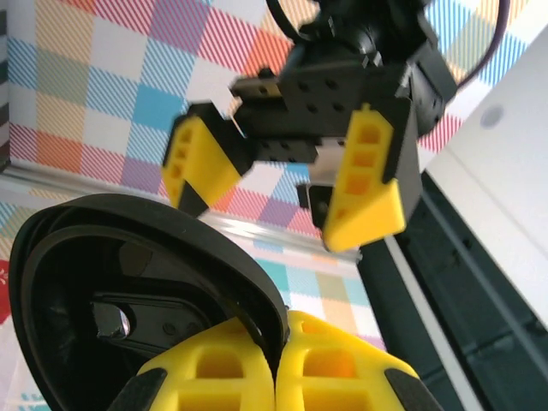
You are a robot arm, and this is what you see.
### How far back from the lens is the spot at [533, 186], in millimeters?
1800 millimeters

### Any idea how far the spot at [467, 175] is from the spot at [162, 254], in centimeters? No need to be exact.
253 centimeters

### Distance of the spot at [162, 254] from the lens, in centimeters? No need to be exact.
7 centimeters

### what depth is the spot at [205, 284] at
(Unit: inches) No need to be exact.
3 inches

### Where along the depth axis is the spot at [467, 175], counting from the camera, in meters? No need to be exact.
2.21 meters

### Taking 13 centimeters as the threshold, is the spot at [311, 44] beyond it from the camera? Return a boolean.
True

